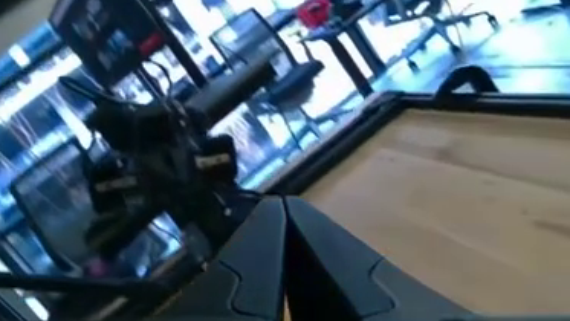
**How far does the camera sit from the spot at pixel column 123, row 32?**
1.35 meters

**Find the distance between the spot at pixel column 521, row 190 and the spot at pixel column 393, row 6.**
3.14 meters

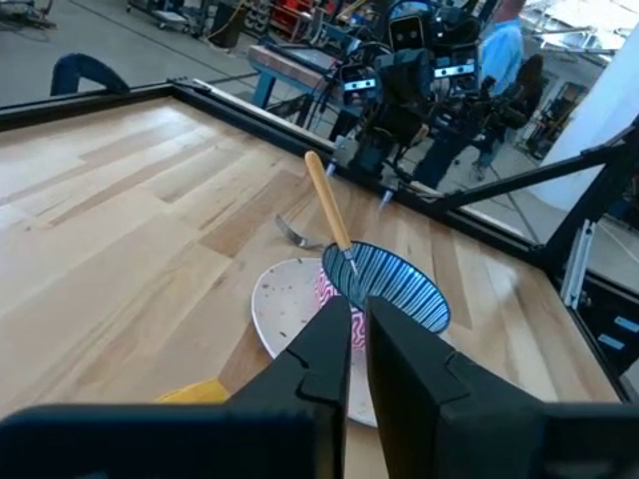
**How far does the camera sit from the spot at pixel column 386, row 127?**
0.69 meters

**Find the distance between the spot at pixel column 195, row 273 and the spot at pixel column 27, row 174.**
0.19 meters

